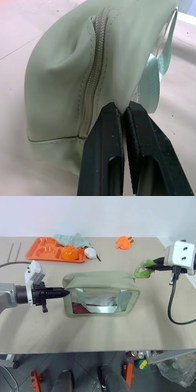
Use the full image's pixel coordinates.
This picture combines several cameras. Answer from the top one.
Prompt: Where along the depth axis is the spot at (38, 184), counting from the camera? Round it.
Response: 0.16 metres

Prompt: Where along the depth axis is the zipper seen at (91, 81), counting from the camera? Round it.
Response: 0.10 metres

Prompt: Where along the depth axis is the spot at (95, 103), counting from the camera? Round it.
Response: 0.11 metres

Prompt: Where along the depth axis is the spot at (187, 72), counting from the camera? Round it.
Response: 0.35 metres

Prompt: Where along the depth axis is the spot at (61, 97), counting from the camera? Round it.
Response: 0.11 metres

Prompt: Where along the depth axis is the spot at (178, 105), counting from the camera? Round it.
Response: 0.27 metres

